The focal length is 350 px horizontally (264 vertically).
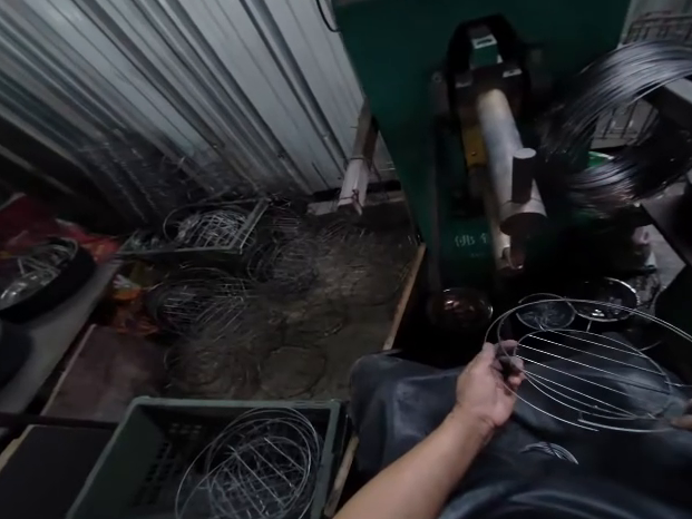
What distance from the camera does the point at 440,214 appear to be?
0.692 m

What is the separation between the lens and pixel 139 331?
135.4cm

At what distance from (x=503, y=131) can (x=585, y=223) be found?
2.107ft

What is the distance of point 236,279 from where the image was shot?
1391 millimetres

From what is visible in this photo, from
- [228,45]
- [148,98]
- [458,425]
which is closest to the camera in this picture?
[458,425]

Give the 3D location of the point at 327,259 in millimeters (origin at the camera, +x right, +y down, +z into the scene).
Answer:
(-64, 3, 1441)

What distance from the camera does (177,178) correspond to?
4.801 ft

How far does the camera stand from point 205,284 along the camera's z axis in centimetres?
141.3

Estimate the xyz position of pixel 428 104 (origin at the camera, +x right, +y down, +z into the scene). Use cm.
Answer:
(12.4, -29.9, 52.8)

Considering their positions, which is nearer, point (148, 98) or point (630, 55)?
point (630, 55)

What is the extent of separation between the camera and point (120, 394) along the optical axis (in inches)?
48.44

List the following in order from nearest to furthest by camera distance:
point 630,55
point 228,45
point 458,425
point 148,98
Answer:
point 458,425, point 630,55, point 228,45, point 148,98

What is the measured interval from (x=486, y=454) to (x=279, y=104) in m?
1.384

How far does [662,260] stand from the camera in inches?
41.88

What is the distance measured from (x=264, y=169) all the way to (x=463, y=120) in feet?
3.753

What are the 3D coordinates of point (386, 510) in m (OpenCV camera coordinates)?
(0.036, 0.296, 0.289)

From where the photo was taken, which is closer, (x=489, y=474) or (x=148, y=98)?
(x=489, y=474)

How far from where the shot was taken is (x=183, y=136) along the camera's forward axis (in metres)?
1.440

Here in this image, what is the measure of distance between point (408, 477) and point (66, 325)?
1364mm

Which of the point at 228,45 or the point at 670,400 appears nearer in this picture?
the point at 670,400

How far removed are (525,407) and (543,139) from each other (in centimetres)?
49.4

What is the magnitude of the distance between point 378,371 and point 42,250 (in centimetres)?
155.0

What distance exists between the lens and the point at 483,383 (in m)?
0.365
